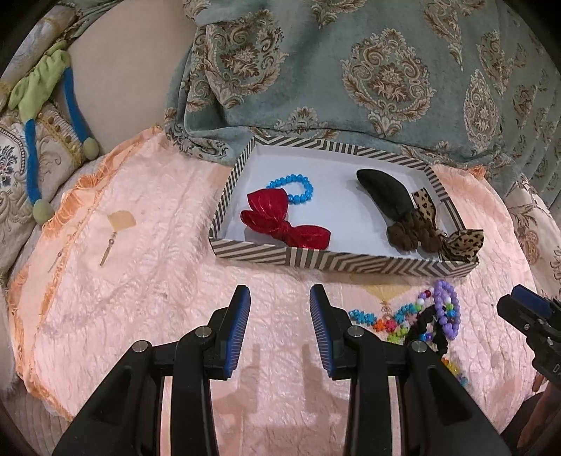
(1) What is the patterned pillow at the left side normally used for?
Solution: It is used for resting or supporting the head or body.
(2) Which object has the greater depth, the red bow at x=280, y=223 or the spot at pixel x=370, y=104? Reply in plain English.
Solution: Between the spot at pixel x=370, y=104 and the red bow at x=280, y=223, the one that lies farther from the camera is the spot at pixel x=370, y=104.
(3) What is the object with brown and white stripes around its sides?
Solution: An open box
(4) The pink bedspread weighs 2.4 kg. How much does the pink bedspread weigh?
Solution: 2.4 kg
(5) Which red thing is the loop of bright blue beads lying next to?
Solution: The loop of blue beads is next to a red fabric bow.
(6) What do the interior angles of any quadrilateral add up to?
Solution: They add up to 360 degrees.
